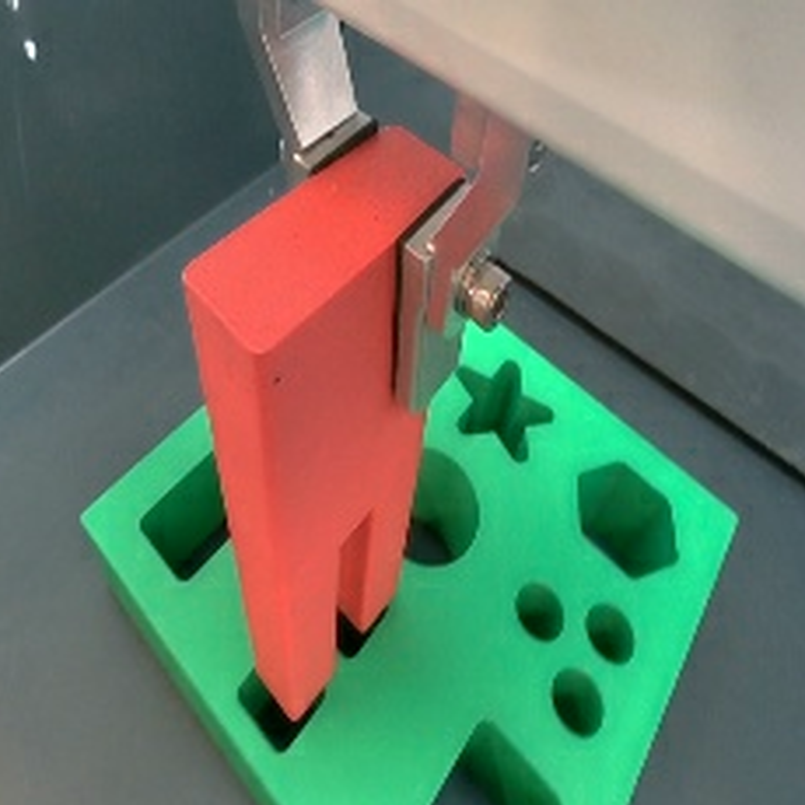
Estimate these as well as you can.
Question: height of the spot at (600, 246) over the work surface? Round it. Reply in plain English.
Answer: Its height is 4 centimeters.

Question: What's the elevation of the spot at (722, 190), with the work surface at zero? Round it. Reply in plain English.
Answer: It's 23 centimeters up.

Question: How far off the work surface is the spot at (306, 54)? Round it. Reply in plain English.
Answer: Its height is 22 centimeters.

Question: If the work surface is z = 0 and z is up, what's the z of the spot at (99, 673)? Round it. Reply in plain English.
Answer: It's 0 centimeters up.

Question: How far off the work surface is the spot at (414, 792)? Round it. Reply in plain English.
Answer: Its height is 5 centimeters.

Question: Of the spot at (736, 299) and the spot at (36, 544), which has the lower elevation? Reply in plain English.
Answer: It's the spot at (36, 544).

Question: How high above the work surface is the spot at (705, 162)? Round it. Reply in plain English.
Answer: It's 24 centimeters up.

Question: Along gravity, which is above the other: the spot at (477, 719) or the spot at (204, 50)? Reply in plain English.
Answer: The spot at (204, 50) is higher.

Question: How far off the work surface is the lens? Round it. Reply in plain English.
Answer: It's 27 centimeters up.

